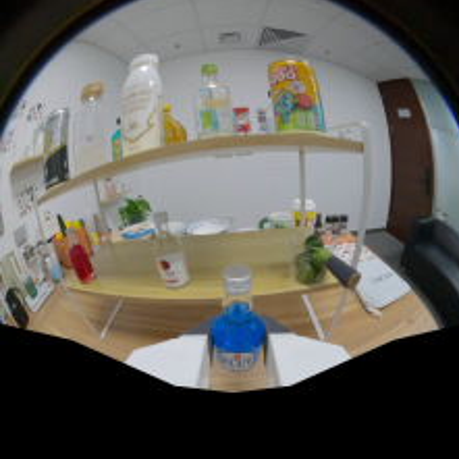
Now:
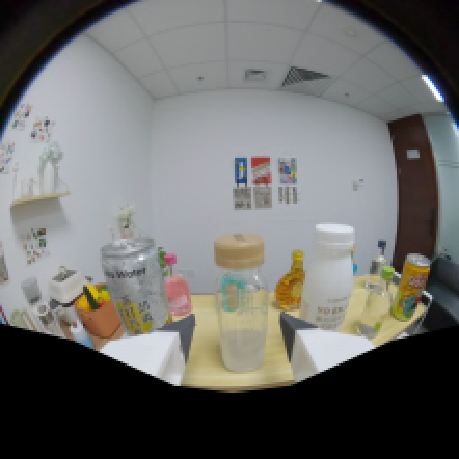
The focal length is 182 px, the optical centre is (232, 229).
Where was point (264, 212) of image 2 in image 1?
[245, 159]
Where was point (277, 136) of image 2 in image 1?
[255, 88]
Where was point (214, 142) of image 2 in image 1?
[193, 98]
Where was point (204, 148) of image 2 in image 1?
[183, 104]
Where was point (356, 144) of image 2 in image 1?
[340, 97]
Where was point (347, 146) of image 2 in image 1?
[331, 98]
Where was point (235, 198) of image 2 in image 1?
hidden
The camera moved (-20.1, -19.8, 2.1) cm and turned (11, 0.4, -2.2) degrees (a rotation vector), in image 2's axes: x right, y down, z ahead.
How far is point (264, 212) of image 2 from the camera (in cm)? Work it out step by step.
Same point in image 1: (245, 159)
Lens distortion: small
With the camera's turn undone = (245, 159) rotated by (-11, -0.4, 2.2) degrees = (245, 197)
Shift in x = 245 - 264 = -19 px
Pixels from centre = 245 - 232 = 13 px
Depth = (focal length * move right - pixels from centre * move ahead) / shift = (182 * (-20.1) - 13 * 2.1) / (-19) = (-3658.2 - 27.3) / (-19) = -3685.5 / (-19) = 194.0 cm
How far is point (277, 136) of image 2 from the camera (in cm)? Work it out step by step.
Same point in image 1: (255, 88)
Lens distortion: too large to triangulate
Depth ≈ 179.4 cm
